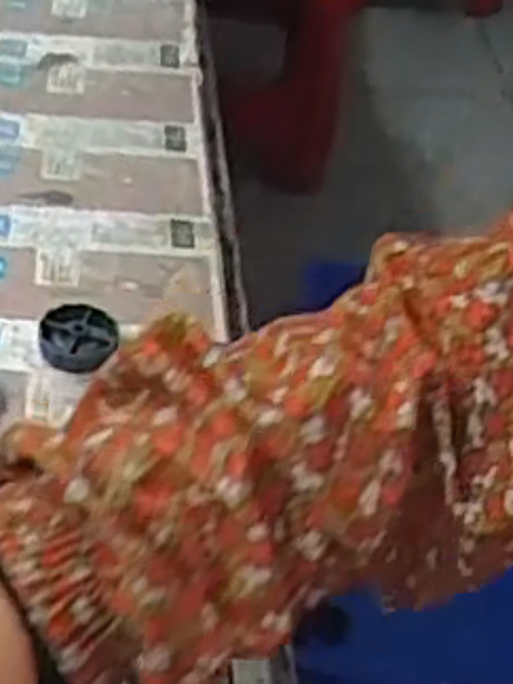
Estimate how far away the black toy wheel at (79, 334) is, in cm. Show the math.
Edge pixels: (38, 338), (120, 338)
Physical size: about 4.0 cm
Size in the image = 120 - 38 = 82 px
Focal length: about 1190 px
Depth = focal length * physical size / size in the image = 1190 * 4.0 / 82 = 58.0 cm
